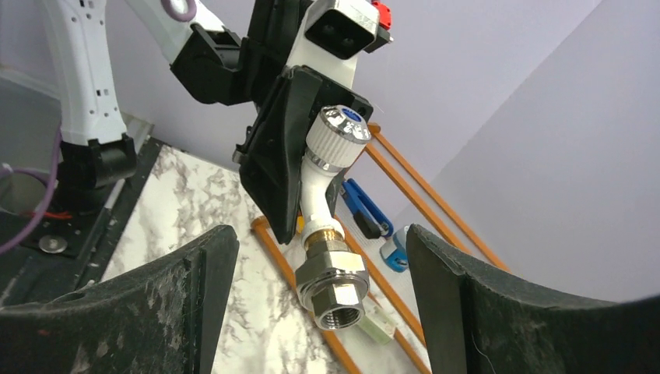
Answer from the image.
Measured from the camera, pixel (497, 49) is 79.2 centimeters away.
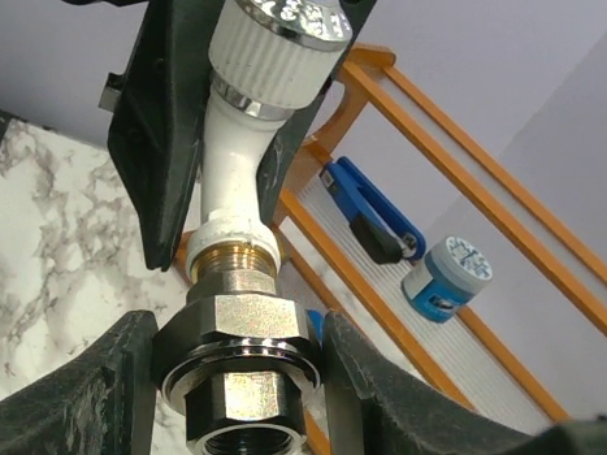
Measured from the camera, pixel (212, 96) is 17.9 centimeters away.
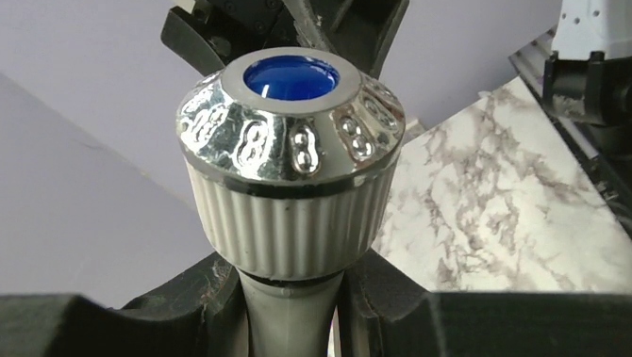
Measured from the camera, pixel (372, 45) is 17.9 centimeters away.
